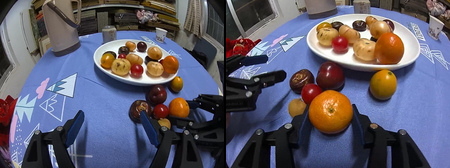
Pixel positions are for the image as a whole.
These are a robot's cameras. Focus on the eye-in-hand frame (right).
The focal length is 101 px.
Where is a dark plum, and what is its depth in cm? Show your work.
Pixel: (330, 76)
Opposite edges: (317, 72), (344, 81)
Span in pixels = √((344 − 317)² + (81 − 72)²) = 28 px
Physical span ≈ 3.8 cm
Distance = focal length × physical span ÷ span in pixels = 101 × 3.8 ÷ 28 = 13.7 cm
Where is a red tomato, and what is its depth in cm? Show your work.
Pixel: (311, 93)
Opposite edges: (302, 99), (317, 85)
Span in pixels = √((317 − 302)² + (99 − 85)²) = 21 px
Physical span ≈ 2.7 cm
Distance = focal length × physical span ÷ span in pixels = 101 × 2.7 ÷ 21 = 13.0 cm
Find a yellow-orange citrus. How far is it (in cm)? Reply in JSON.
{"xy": [383, 85], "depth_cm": 10.8}
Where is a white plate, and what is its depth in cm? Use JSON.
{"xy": [412, 46], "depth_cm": 15.1}
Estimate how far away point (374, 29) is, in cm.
14.5
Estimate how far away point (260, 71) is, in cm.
22.8
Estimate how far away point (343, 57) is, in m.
0.181
